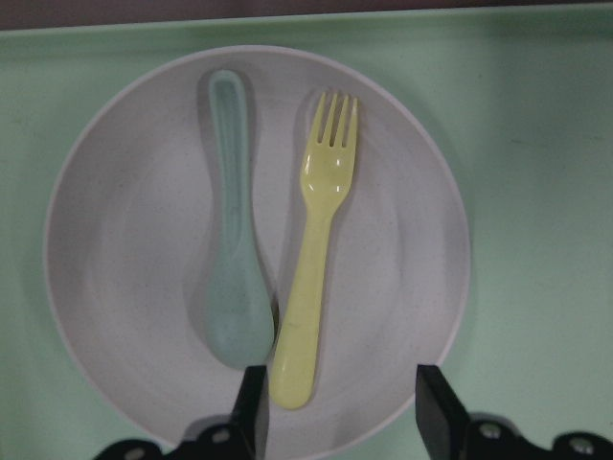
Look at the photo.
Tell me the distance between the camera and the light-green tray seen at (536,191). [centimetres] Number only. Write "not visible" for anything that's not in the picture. 22.7
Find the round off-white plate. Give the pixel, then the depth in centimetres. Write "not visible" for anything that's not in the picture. (124,240), 22.4 cm
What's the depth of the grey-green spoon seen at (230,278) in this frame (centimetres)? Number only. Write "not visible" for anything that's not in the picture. 21.7
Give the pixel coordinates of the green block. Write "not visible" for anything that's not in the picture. not visible
